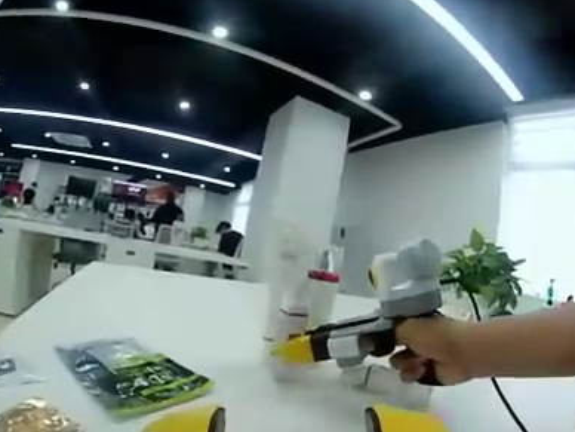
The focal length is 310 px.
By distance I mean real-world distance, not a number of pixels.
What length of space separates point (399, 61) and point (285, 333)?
2753 mm

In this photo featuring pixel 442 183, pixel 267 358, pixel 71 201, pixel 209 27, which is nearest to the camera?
pixel 267 358

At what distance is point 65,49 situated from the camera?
252.8cm

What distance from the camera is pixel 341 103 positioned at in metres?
3.341

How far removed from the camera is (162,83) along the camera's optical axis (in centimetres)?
338.7

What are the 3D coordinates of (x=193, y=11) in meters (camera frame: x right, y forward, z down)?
(-0.789, 2.189, -1.786)

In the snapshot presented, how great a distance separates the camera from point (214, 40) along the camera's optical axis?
2.448 m

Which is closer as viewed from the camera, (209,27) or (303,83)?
(209,27)

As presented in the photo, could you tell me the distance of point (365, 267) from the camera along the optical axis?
137.91 inches

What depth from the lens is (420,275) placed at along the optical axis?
0.284 m

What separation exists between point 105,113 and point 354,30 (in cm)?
387.7

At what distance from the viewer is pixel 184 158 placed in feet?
18.292

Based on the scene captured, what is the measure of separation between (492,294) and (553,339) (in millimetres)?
946

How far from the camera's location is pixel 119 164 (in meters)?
5.450

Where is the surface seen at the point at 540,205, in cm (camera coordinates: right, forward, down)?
(206.9, 197.3, -17.9)

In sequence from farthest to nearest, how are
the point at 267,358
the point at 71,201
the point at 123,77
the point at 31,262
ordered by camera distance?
the point at 71,201 → the point at 123,77 → the point at 31,262 → the point at 267,358

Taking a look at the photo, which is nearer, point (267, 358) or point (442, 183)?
point (267, 358)

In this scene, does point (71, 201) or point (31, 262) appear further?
point (71, 201)

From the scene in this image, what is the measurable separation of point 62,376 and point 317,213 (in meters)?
3.032

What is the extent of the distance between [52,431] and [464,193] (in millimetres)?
3141

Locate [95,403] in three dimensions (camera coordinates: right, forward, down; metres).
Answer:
(-0.154, 0.180, 0.140)

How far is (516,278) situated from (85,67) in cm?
440.0

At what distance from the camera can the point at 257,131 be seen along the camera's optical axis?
4.458m
